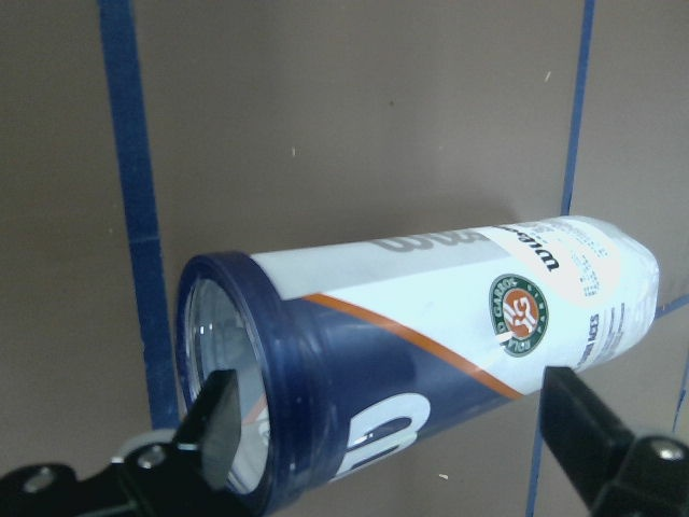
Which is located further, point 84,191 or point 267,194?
point 267,194

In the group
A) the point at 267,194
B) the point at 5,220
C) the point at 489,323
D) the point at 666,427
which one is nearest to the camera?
the point at 5,220

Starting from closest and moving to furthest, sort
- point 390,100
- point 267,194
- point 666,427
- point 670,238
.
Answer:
point 267,194
point 390,100
point 670,238
point 666,427

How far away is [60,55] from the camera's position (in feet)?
0.466

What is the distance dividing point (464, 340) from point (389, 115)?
104 millimetres

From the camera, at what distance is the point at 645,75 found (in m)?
0.323

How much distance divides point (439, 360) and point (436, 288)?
2.3 centimetres

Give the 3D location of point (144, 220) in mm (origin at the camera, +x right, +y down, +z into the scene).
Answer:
(-68, -12, 165)

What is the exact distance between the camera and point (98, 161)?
0.154 meters

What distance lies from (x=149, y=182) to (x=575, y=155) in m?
0.242

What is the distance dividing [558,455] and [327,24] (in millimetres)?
162

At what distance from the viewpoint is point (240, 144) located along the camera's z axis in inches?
7.02

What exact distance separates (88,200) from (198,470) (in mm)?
92

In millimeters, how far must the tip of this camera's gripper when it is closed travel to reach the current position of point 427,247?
48

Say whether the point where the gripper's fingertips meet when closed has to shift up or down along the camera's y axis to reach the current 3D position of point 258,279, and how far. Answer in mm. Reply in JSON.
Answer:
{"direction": "up", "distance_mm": 32}

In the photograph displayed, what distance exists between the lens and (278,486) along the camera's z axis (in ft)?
0.426

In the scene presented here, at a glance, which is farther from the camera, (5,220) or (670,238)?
(670,238)

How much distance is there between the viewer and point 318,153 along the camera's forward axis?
0.198 m

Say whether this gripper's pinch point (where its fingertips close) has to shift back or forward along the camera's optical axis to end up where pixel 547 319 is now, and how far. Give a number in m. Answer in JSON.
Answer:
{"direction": "forward", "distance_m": 0.026}

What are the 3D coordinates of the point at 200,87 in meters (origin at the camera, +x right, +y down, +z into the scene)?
(-0.050, -0.056, 0.166)

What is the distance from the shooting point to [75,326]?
0.526 feet

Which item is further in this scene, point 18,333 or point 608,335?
point 608,335

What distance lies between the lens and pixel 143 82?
156mm

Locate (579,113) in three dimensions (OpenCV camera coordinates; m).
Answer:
(0.131, -0.083, 0.291)

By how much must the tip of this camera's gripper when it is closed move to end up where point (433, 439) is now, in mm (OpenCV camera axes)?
(33, 64, 121)

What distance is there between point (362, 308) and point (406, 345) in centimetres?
1.7

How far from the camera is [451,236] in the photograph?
19.2cm
